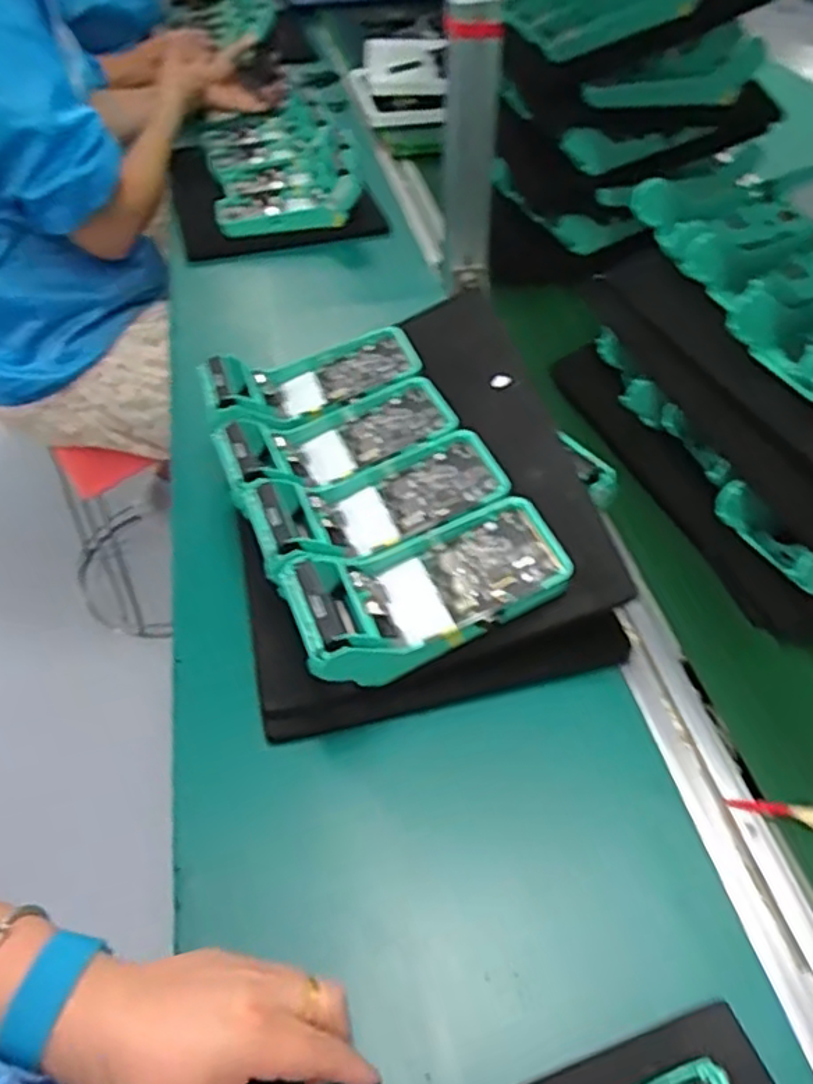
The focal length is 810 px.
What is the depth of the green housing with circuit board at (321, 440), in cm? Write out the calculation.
Edges: (221, 463), (456, 416)
Physical span ≈ 18.2 cm
Apparent span = sqrt((456 - 221)^2 + (463 - 416)^2) = 240 px
Distance = focal length * physical span / apparent span = 810 * 18.2 / 240 = 61.4 cm
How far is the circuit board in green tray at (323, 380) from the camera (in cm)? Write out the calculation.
Edges: (205, 396), (420, 359)
Physical span ≈ 18.1 cm
Apparent span = sqrt((420 - 205)^2 + (396 - 359)^2) = 218 px
Distance = focal length * physical span / apparent span = 810 * 18.1 / 218 = 67.3 cm
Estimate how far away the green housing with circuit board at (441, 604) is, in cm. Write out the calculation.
Edges: (297, 633), (571, 560)
Physical span ≈ 18.2 cm
Apparent span = sqrt((571 - 297)^2 + (633 - 560)^2) = 284 px
Distance = focal length * physical span / apparent span = 810 * 18.2 / 284 = 51.9 cm
